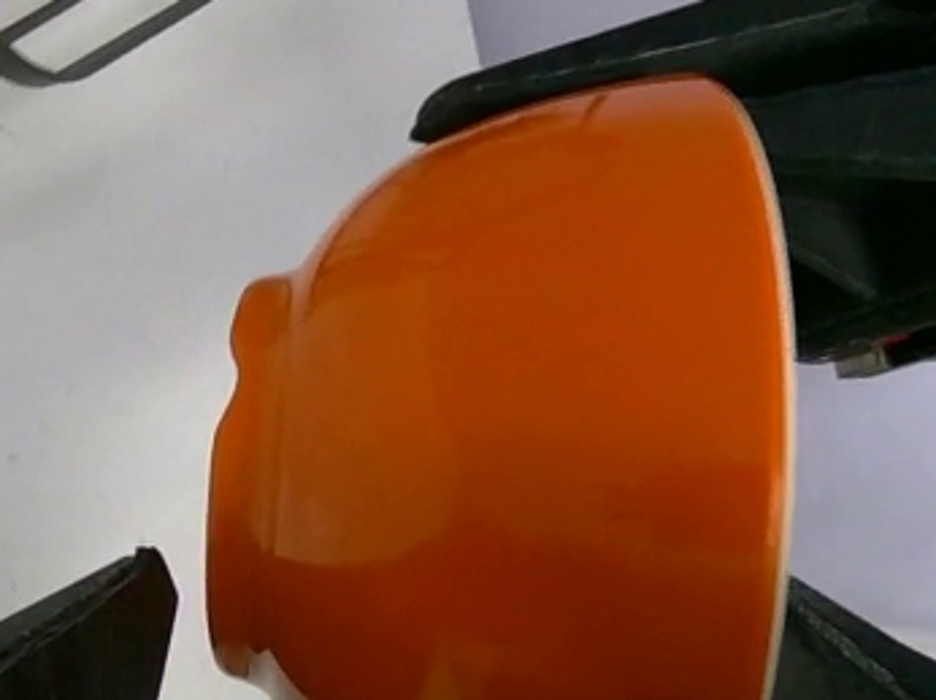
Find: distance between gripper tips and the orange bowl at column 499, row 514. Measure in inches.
2.0

